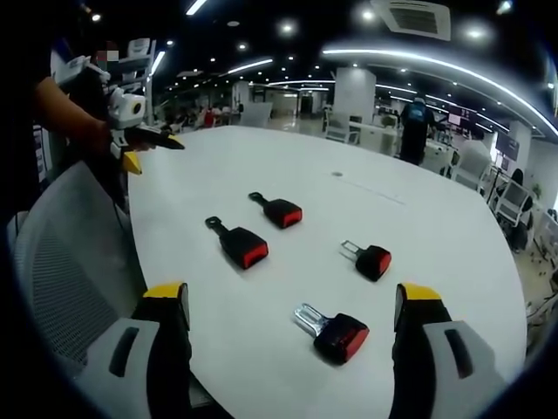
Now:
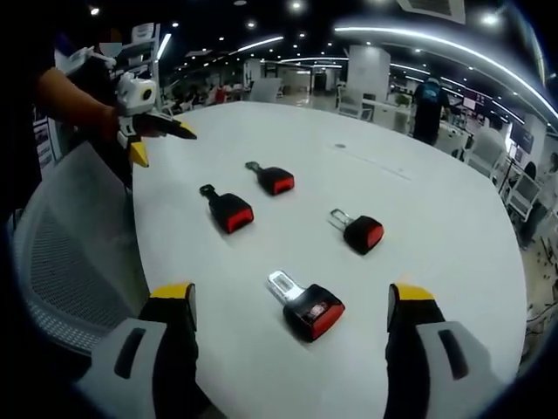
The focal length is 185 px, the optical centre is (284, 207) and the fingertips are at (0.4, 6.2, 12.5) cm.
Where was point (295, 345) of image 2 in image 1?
[326, 369]
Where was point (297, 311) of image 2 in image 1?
[328, 339]
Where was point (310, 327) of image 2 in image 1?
[344, 352]
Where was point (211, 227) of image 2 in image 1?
[225, 263]
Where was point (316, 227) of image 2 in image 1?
[328, 259]
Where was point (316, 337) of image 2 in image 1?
[347, 359]
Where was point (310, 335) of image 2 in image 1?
[343, 358]
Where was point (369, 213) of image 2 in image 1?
[376, 242]
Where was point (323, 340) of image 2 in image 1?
[352, 361]
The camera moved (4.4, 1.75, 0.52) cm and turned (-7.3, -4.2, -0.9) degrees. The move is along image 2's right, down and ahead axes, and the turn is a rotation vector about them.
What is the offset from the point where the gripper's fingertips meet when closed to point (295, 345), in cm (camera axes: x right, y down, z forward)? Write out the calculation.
In image 1: (326, 369)
Lens distortion: too large to triangulate
Depth by eye ~ 15.0 cm
Right of the camera ~ 1.1 cm
Down from the camera ~ 14.1 cm
From the fingertips = (right, down, depth) - fingertips = (1.1, 14.1, 15.0) - (0.4, 6.2, 12.5) = (0.7, 7.9, 2.5) cm
Between the fingers? no
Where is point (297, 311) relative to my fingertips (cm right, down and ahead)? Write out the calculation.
In image 1: (328, 339)
Lens distortion: too large to triangulate
Depth by eye ~ 15.8 cm
Right of the camera ~ 1.3 cm
Down from the camera ~ 10.1 cm
From the fingertips = (right, down, depth) - fingertips = (1.3, 10.1, 15.8) - (0.4, 6.2, 12.5) = (0.9, 3.9, 3.3) cm
Between the fingers? no
